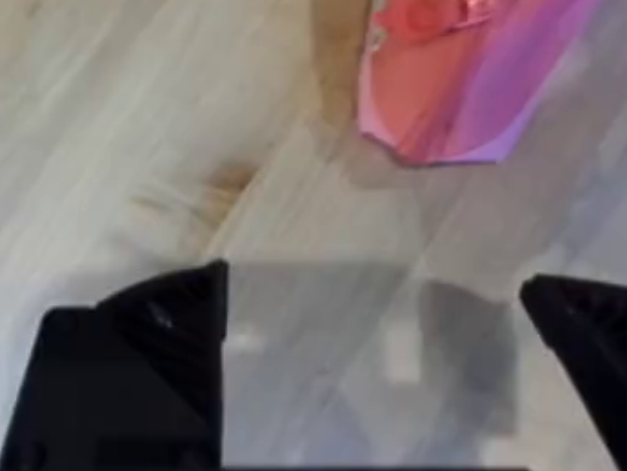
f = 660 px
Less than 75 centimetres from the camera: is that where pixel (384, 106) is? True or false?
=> True.
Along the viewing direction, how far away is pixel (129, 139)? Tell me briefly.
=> By my estimate, pixel (129, 139) is 33.1 centimetres from the camera.
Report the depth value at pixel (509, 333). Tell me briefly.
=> The scene depth at pixel (509, 333) is 34.0 centimetres.
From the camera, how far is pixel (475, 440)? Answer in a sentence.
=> Relative to the camera, pixel (475, 440) sits at a depth of 33.0 centimetres.
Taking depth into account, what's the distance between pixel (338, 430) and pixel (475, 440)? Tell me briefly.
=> Straight-line distance, pixel (338, 430) to pixel (475, 440): 6.5 centimetres.
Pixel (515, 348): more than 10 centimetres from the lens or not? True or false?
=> True.
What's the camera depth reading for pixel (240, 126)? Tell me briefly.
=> The camera sees pixel (240, 126) at a depth of 33.9 centimetres.
